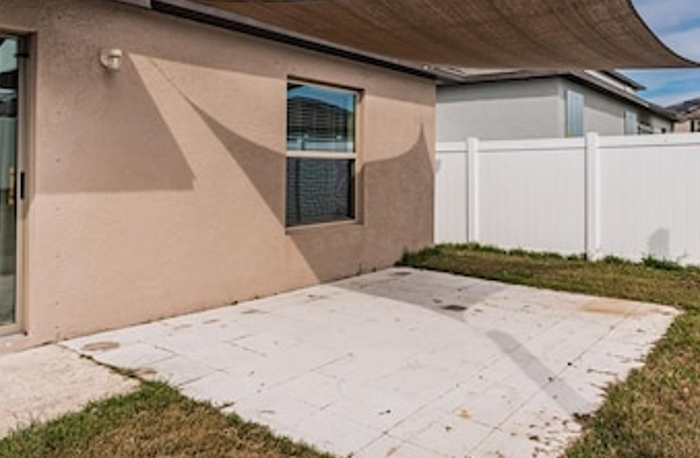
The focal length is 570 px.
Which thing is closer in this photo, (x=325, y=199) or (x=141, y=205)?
(x=141, y=205)

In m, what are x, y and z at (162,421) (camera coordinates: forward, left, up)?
(4.04, 1.28, -1.28)

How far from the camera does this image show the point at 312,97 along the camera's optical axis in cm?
847

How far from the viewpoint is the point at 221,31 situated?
6.80m

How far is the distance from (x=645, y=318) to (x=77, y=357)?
617cm

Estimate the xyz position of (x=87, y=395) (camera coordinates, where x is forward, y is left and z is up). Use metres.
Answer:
(4.46, 1.99, -1.23)

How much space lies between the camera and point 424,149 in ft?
35.9

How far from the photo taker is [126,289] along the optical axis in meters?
6.18

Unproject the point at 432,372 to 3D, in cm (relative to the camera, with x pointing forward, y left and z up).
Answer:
(512, -70, -120)

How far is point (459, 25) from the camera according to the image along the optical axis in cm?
566

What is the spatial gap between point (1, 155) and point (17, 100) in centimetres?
55

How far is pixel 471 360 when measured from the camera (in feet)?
17.8

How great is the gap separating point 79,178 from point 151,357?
6.26ft

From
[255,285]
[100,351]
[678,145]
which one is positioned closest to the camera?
[100,351]

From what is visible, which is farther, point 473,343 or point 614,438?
point 473,343

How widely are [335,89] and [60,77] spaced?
14.5 feet

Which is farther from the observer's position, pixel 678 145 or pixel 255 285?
pixel 678 145

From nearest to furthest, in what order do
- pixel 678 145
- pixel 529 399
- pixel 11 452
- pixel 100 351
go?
pixel 11 452, pixel 529 399, pixel 100 351, pixel 678 145

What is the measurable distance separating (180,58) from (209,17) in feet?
1.98

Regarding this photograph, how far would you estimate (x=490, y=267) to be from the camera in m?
10.3

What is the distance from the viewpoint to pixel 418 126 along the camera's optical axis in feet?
35.0

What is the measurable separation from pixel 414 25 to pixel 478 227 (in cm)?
768

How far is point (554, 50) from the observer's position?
645 centimetres
